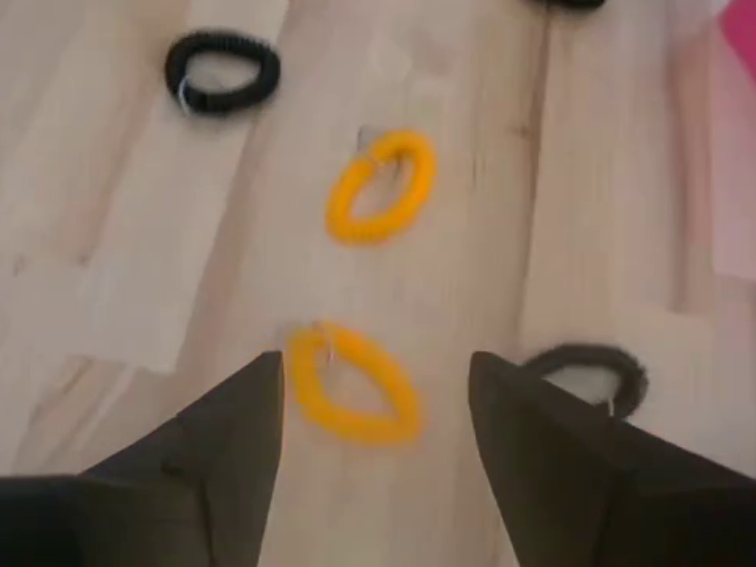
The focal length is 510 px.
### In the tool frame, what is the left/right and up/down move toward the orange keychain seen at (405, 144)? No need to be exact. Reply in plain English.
Just 24 millimeters right and 34 millimeters up.

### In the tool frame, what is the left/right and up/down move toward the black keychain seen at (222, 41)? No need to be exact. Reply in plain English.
Just 63 millimeters left and 80 millimeters up.

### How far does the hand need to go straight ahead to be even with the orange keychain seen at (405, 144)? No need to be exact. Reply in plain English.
Close to 154 millimeters.

